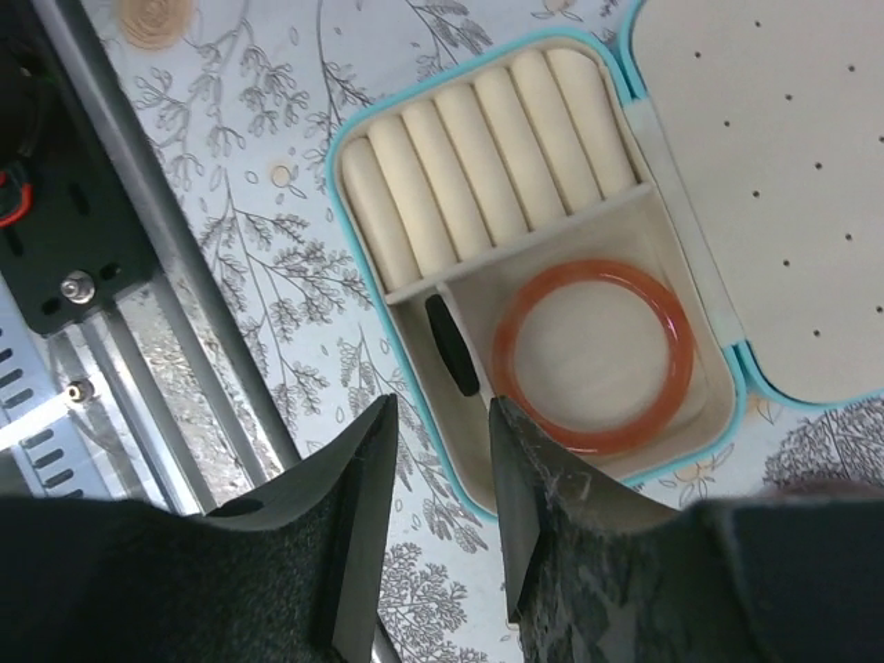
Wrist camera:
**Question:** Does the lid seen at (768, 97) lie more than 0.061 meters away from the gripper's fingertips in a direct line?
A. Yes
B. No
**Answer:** A

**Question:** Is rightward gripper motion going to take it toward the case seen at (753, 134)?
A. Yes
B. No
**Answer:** A

